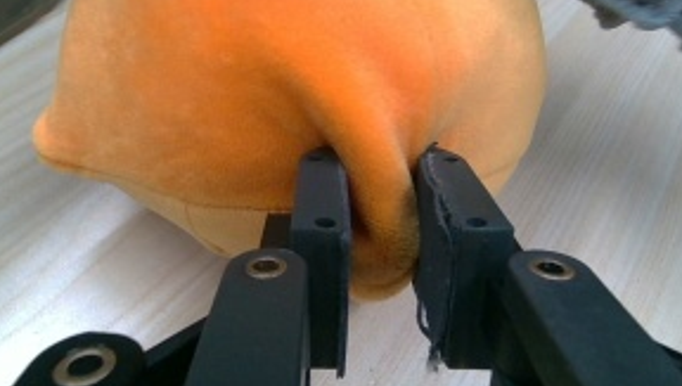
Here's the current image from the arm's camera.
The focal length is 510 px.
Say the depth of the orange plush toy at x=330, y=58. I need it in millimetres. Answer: About 90 millimetres.
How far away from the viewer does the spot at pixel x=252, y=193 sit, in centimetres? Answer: About 11.1 centimetres.
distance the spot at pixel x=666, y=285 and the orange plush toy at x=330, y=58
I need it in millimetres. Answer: About 175 millimetres.
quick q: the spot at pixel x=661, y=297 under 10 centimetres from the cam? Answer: No.
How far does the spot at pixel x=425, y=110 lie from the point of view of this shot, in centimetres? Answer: About 9.8 centimetres.
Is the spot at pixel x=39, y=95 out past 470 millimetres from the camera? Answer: No.
